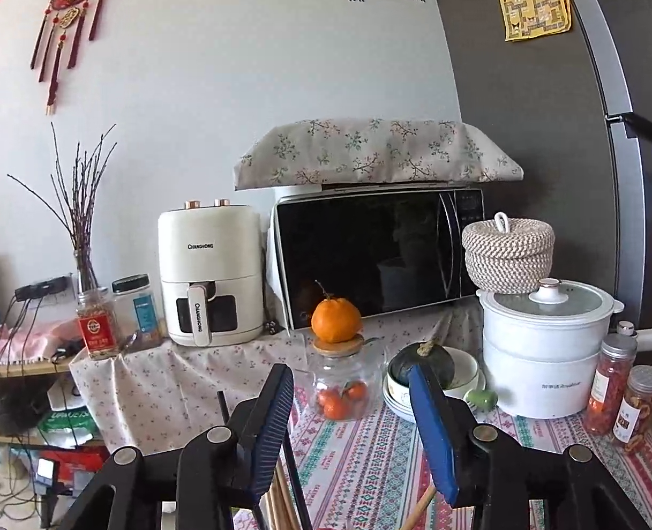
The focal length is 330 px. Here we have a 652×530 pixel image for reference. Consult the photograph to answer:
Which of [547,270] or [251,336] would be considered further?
[251,336]

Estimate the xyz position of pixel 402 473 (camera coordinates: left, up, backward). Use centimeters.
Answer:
(-9.6, -27.2, -36.1)

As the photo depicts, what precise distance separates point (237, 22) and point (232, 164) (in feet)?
1.60

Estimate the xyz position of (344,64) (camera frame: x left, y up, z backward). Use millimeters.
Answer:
(-45, 616, -878)

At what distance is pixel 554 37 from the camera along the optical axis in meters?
0.48

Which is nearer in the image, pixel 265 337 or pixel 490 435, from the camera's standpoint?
pixel 490 435

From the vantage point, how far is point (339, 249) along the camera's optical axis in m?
0.62

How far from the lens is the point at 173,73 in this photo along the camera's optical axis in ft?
2.59

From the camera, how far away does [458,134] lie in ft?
2.02

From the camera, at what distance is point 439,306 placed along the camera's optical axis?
0.72 metres

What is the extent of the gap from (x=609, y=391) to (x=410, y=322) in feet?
1.49

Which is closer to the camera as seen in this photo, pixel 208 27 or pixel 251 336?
pixel 251 336

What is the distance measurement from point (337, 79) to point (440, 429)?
1.00m

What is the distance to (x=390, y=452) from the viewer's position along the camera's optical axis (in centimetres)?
40.9

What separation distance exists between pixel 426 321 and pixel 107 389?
0.75 metres

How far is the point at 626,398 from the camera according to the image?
264 mm

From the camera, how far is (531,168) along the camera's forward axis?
27.00 inches
